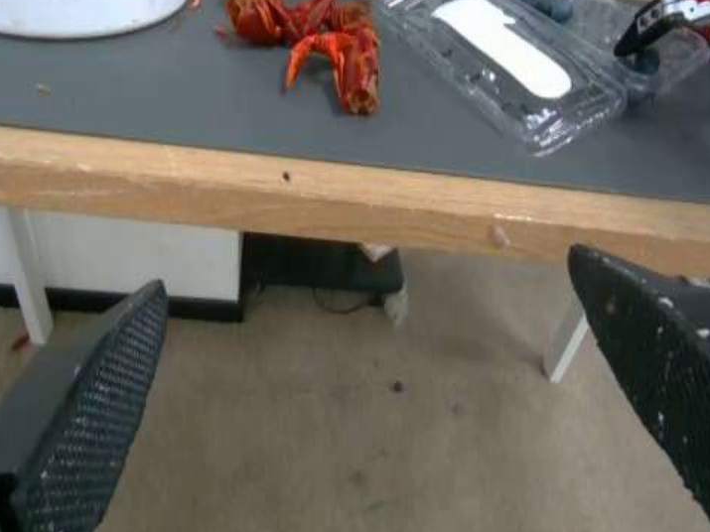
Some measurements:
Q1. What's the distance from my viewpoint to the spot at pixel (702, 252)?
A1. 0.290 m.

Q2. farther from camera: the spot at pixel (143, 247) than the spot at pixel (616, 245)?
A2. Yes.

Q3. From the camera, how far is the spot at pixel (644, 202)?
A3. 0.303 m.

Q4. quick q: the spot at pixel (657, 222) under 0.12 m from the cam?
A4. No.

